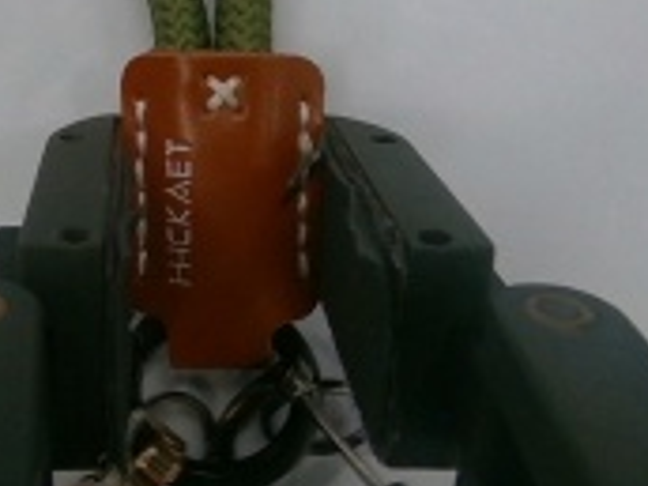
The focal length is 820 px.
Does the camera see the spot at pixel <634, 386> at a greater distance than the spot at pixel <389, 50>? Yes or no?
No.

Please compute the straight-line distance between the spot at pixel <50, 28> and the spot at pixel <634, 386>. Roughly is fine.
8 centimeters.

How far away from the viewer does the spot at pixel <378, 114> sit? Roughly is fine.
12 centimeters.

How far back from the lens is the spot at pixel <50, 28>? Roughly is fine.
10 centimeters.

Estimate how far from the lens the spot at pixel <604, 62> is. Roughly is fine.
12 centimeters.

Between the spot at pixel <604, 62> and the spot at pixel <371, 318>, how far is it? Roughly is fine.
6 centimeters.

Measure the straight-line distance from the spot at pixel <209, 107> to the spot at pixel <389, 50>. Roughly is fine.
4 centimeters.

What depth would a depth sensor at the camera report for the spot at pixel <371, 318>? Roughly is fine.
8 centimeters.

